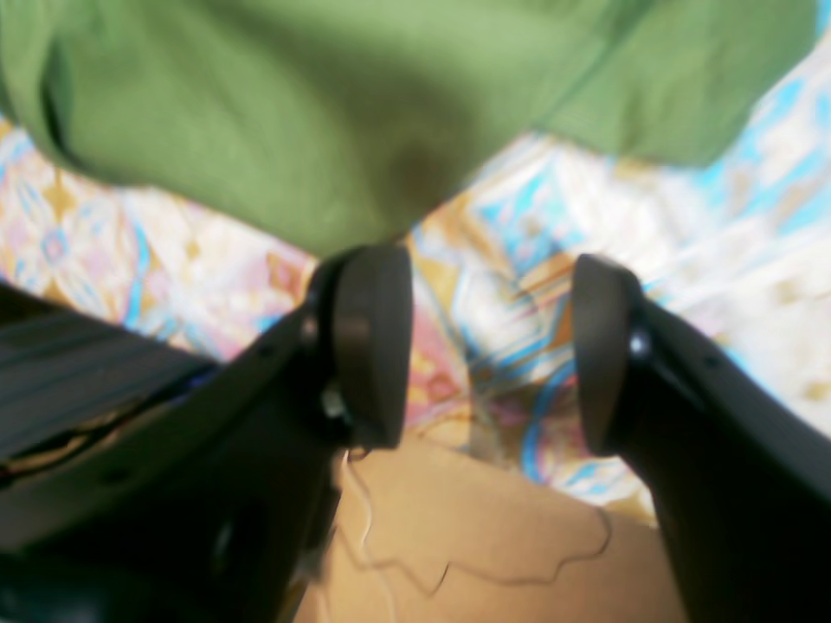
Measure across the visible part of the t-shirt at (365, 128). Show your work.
True span ≈ 22.9 cm
Opposite edges: (24, 128), (742, 128)
Apparent span = 742 − 24 = 718 px
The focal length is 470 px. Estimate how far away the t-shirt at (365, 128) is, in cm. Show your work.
Distance = focal length × true span ÷ apparent span = 470 × 22.9 ÷ 718 = 15.0 cm
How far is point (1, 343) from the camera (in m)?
0.299
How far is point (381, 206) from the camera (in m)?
0.158
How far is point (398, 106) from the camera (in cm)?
14.6
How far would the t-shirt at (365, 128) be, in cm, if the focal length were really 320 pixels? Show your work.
Distance = focal length × true span ÷ apparent span = 320 × 22.9 ÷ 718 = 10.2 cm
